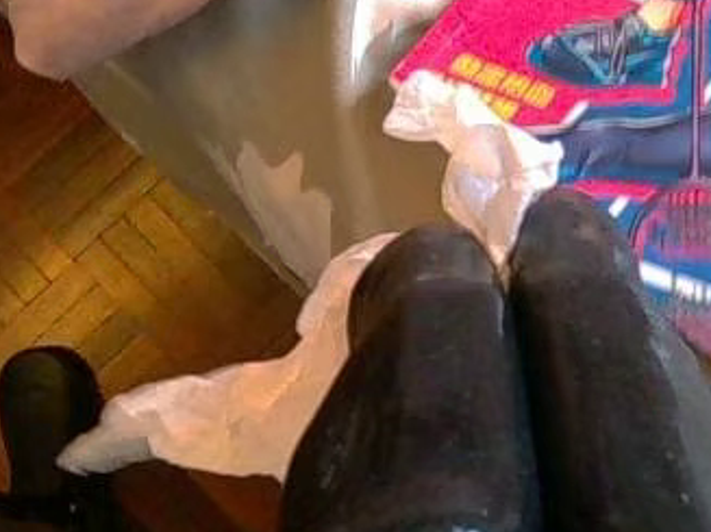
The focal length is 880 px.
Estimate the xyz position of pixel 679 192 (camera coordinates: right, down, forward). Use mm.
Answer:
(88, -20, 232)

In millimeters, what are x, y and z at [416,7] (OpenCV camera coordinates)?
(17, -71, 244)

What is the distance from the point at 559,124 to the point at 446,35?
3.9 cm

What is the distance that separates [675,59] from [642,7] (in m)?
0.017

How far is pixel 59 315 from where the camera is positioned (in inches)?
29.74

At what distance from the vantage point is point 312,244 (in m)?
0.298

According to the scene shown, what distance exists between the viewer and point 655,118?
0.767 feet

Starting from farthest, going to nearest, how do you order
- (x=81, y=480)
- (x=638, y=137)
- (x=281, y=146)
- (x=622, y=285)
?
(x=81, y=480), (x=281, y=146), (x=638, y=137), (x=622, y=285)

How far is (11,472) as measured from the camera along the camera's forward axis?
73.7cm

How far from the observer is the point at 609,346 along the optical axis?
0.063m

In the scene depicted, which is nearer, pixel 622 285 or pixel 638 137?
pixel 622 285

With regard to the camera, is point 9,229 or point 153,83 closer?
point 153,83

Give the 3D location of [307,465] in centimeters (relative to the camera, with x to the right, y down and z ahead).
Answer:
(-0.3, 1.4, 6.2)

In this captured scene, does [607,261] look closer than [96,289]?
Yes

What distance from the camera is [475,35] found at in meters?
0.238

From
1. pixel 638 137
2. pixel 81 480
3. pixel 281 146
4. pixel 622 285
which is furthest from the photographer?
pixel 81 480

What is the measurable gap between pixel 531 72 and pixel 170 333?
55.5 cm

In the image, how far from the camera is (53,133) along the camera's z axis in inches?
30.30

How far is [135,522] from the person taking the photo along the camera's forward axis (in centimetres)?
72.2

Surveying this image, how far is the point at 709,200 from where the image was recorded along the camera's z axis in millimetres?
231

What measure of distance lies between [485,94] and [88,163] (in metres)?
0.587
